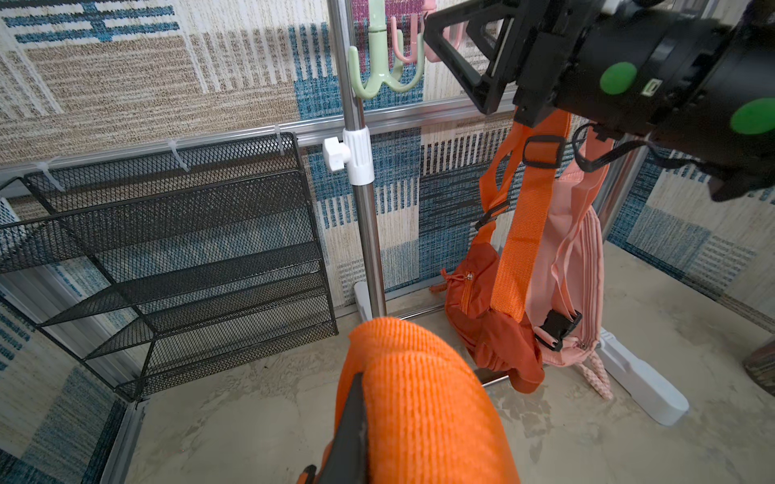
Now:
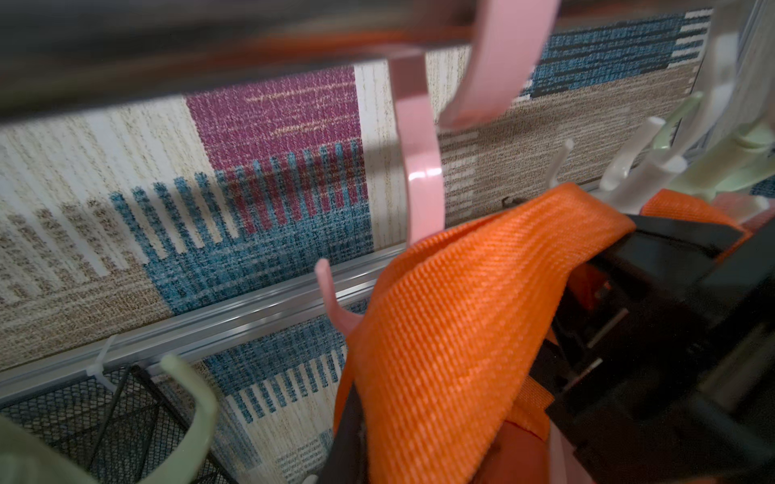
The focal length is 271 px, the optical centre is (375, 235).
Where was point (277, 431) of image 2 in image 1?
[341, 242]
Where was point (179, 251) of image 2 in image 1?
[314, 76]
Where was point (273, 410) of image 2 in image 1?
[342, 223]
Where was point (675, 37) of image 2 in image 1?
out of view
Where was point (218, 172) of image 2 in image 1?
[345, 23]
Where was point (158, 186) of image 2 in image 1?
[312, 26]
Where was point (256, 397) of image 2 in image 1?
[333, 208]
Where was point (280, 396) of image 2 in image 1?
[347, 213]
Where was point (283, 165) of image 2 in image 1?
hidden
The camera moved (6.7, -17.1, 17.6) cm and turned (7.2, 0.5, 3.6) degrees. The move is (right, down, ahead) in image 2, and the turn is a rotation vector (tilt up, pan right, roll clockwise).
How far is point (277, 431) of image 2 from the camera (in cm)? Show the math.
Same point in image 1: (341, 242)
Lens distortion: small, but non-square pixels can throw off triangulation
Depth by eye ≈ 38.3 cm
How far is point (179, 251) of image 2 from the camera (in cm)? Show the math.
Same point in image 1: (314, 76)
Lens distortion: small, but non-square pixels can throw off triangulation
Depth by eye ≈ 23.4 cm
